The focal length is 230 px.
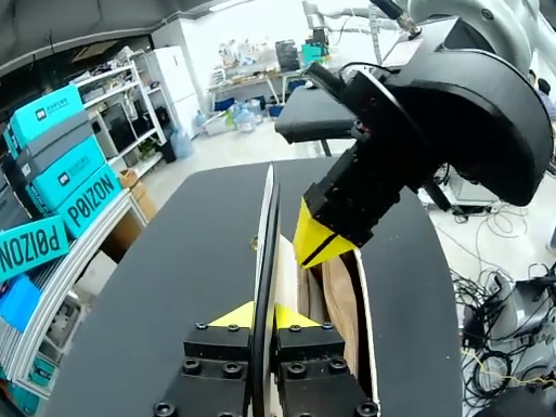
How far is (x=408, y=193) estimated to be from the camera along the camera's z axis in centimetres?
47.1

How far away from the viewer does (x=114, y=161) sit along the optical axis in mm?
2432

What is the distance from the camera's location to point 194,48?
373.7 cm

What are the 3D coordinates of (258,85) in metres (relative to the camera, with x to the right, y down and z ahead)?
(-0.370, -2.588, 4.293)

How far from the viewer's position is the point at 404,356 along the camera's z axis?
218mm

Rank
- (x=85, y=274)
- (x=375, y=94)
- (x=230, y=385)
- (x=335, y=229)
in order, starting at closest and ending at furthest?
1. (x=230, y=385)
2. (x=375, y=94)
3. (x=335, y=229)
4. (x=85, y=274)

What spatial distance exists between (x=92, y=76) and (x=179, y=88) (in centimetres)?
194.2

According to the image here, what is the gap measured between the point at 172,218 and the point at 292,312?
554 millimetres

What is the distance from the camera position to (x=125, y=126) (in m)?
2.571

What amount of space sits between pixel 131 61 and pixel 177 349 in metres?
3.942

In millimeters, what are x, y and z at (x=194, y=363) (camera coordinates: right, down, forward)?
(-30, 56, 65)

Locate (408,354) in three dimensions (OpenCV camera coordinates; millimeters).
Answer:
(175, 186, 219)

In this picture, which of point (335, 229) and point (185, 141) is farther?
point (185, 141)

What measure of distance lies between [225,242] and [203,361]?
1.310 feet

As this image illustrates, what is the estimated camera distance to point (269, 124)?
3.809 m

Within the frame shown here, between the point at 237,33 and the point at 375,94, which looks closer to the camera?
the point at 375,94

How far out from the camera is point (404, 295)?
11.41 inches

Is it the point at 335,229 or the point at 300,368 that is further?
the point at 335,229

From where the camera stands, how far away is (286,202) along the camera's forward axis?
531 mm

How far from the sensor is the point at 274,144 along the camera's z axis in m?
3.006

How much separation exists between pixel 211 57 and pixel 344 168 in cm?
552.5

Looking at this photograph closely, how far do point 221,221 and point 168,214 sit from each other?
192 millimetres

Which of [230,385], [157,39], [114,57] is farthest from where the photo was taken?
[157,39]
